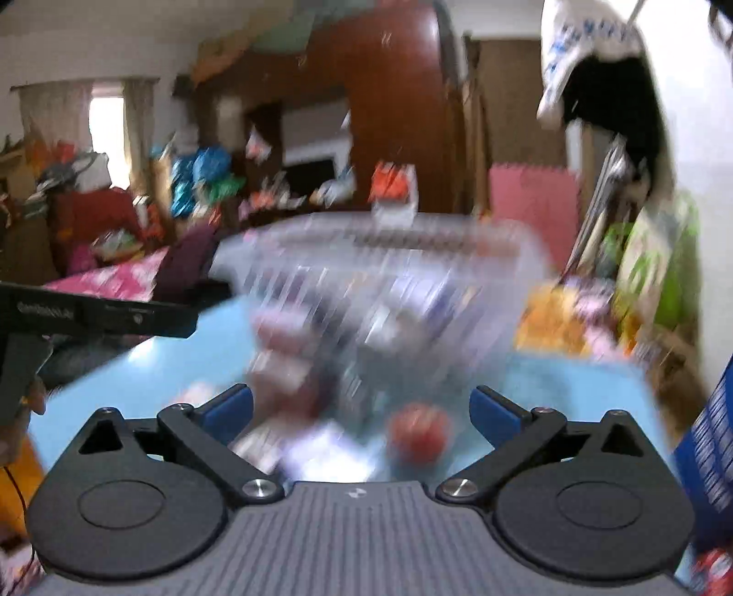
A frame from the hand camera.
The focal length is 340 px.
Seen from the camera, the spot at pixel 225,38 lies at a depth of 251cm.
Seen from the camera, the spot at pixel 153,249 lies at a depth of 286cm.
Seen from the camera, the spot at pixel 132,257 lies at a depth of 242cm.
